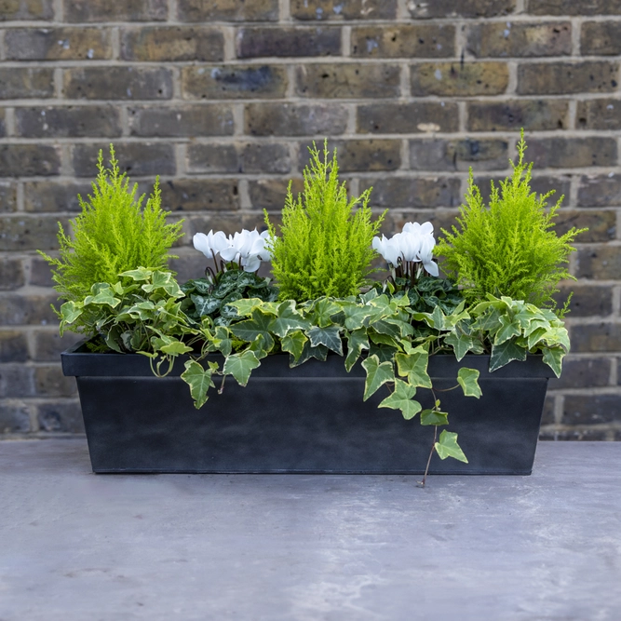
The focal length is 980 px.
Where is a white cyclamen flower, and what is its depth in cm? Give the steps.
Position in the image: (410, 246)
Edges: (372, 243), (433, 248)
Apparent size = sqrt((433 - 372)^2 + (248 - 243)^2) = 61 px
True size ≈ 10.1 cm
Depth = focal length * true size / apparent size = 980 * 10.1 / 61 = 162.3 cm
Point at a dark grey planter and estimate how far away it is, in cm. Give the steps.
Position in the image: (301, 418)
Edges: (85, 414), (539, 422)
Apparent size = sqrt((539 - 85)^2 + (422 - 414)^2) = 454 px
True size ≈ 73.6 cm
Depth = focal length * true size / apparent size = 980 * 73.6 / 454 = 158.9 cm
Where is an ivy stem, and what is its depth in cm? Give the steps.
Position in the image: (430, 455)
Edges: (423, 486), (437, 425)
Apparent size = sqrt((437 - 423)^2 + (486 - 425)^2) = 63 px
True size ≈ 10.0 cm
Depth = focal length * true size / apparent size = 980 * 10.0 / 63 = 155.6 cm
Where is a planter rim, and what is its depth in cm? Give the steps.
Position in the image: (280, 365)
Edges: (64, 365), (552, 372)
Apparent size = sqrt((552 - 64)^2 + (372 - 365)^2) = 488 px
True size ≈ 78.0 cm
Depth = focal length * true size / apparent size = 980 * 78.0 / 488 = 156.6 cm
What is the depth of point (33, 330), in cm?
206.7
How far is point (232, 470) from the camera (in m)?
1.605
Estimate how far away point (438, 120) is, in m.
2.010
